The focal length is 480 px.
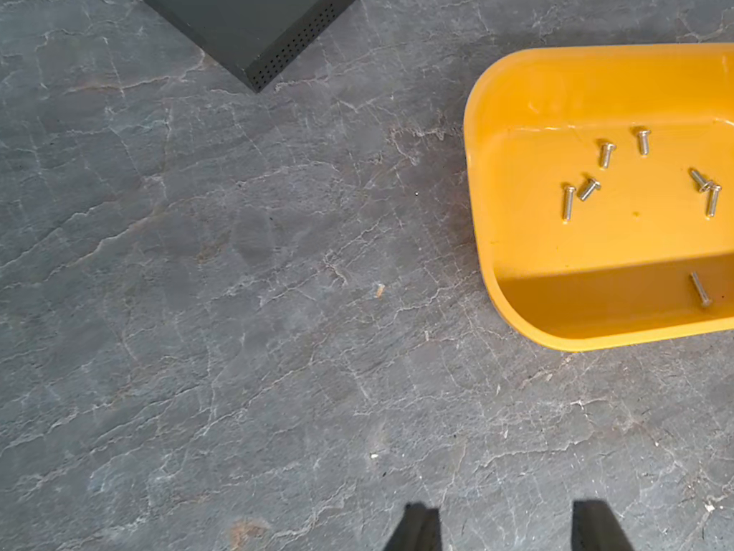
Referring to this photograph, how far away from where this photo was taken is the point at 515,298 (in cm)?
29.3

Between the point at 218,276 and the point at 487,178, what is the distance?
0.571 ft

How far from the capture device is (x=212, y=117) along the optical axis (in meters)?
0.341

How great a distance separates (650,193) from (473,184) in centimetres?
14.9

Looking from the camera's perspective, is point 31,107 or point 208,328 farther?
point 31,107

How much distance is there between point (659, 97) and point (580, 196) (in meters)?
0.085

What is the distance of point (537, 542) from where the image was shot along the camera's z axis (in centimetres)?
26.6

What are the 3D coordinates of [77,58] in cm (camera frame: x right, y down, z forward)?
(-17.2, -12.8, 35.7)

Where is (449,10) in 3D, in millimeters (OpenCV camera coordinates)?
(61, -182, 344)

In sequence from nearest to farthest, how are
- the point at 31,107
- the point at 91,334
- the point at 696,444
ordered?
1. the point at 696,444
2. the point at 91,334
3. the point at 31,107

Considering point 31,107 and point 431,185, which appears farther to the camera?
point 31,107

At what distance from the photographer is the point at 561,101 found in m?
0.293

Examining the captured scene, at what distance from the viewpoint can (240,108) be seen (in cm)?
34.1

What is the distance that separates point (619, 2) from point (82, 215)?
391 millimetres

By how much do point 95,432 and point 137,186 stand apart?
0.132m

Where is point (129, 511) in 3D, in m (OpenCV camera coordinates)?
(-0.117, 0.115, 0.297)

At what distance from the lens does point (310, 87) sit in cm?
34.0

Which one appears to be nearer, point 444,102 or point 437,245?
point 437,245

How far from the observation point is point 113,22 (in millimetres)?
361

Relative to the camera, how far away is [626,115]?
1.001 feet

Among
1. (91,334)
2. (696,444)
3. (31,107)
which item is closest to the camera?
(696,444)

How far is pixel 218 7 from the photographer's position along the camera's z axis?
1.075ft

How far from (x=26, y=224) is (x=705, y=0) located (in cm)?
49.3
